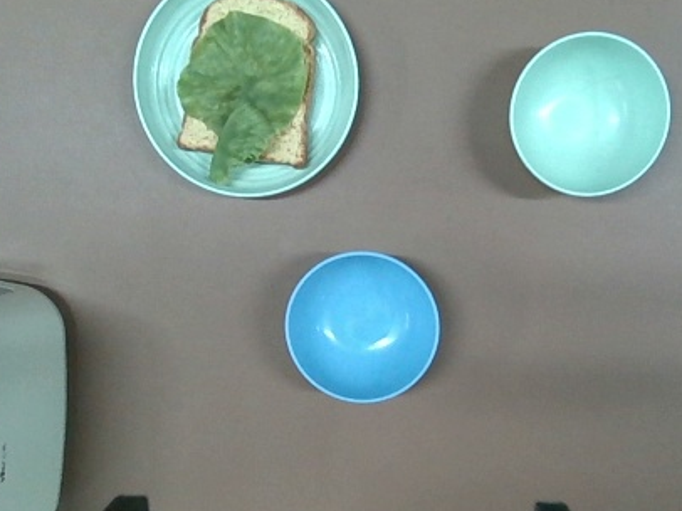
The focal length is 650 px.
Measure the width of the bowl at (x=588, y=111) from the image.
13.4 cm.
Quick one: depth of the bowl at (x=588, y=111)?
58.6 cm.
